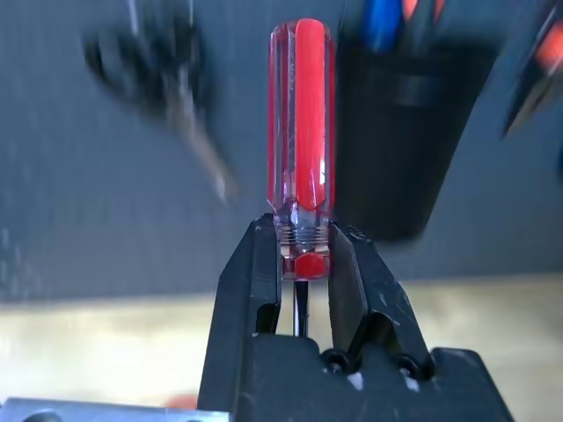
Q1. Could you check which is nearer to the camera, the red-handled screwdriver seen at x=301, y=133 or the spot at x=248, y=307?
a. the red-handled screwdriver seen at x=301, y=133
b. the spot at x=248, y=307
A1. b

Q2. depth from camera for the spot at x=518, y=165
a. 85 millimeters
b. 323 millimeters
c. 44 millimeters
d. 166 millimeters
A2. b

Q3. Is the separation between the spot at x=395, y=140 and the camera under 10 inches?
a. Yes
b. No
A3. a

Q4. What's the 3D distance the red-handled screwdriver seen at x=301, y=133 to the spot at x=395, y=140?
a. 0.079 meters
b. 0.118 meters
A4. a

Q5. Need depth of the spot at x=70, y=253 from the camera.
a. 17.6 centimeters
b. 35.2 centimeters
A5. b

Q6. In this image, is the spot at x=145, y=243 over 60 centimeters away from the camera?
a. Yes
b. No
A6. b

